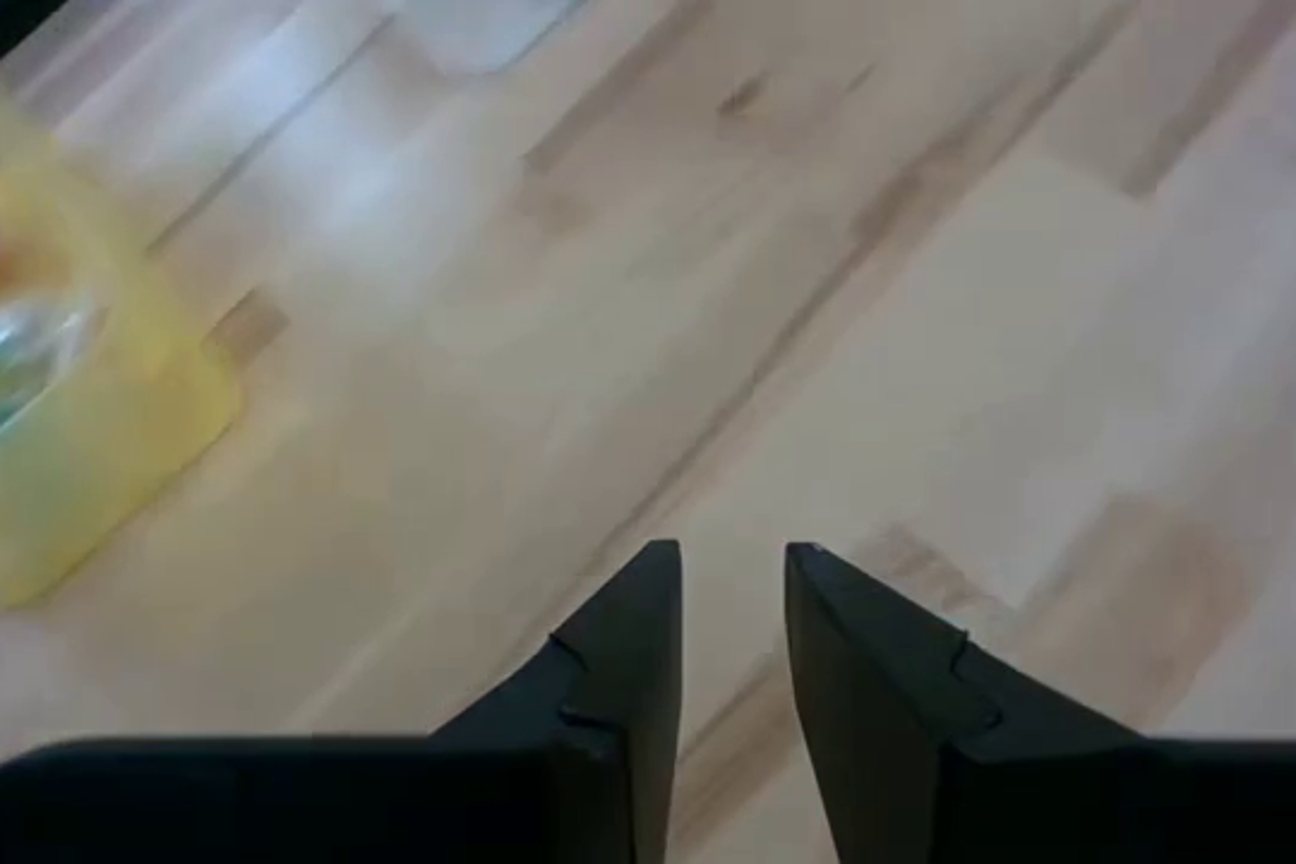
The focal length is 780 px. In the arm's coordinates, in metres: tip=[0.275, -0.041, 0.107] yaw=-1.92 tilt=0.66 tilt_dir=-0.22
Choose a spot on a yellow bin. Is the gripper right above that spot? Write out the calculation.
Yellow bin: at (34, 457)
Spot straight below the gripper: (742, 629)
Offset right in the picture ≈ -0.191 m
Offset up in the picture ≈ 0.044 m
Picture right, in the arm's axes = (cos(yaw), sin(yaw)) = (cos(-1.92), sin(-1.92)) = (-0.342, -0.940)
Picture up, in the arm's axes = (-sin(yaw), cos(yaw)) = (0.940, -0.342)
Move = offset right × picture right + offset up × picture up = -0.191 × (-0.342, -0.940) + 0.044 × (0.940, -0.342) = (0.107, 0.164) m
New position = tip + move = (0.275, -0.041) + (0.107, 0.164) = (0.382, 0.123) m
Length of the move = √(0.107² + 0.164²) = 0.196 m
Lined up (within 0.02 m)? 0.196 ≥ 0.02, so no
